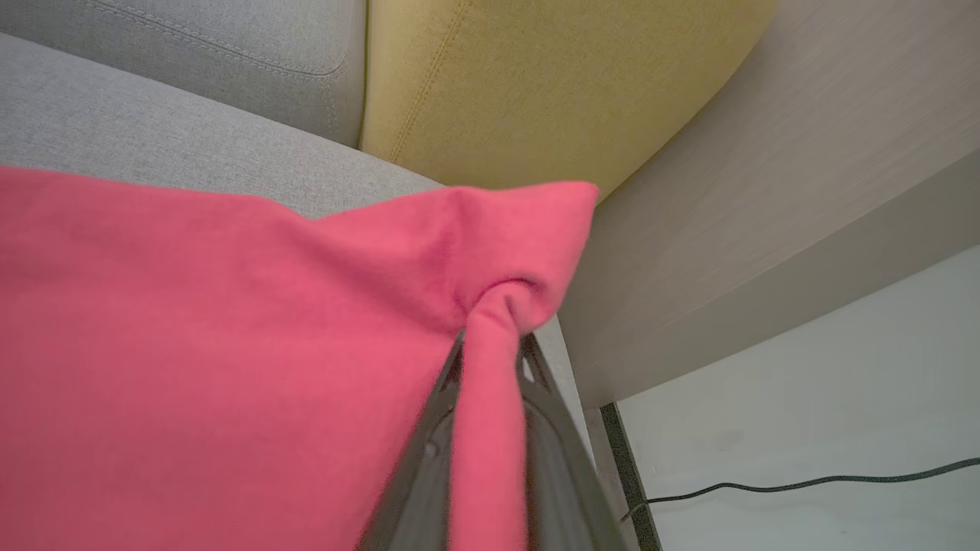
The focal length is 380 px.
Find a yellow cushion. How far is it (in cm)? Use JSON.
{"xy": [532, 90], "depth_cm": 34.1}
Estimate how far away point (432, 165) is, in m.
0.398
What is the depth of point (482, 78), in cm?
33.2
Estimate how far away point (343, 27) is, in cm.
44.2
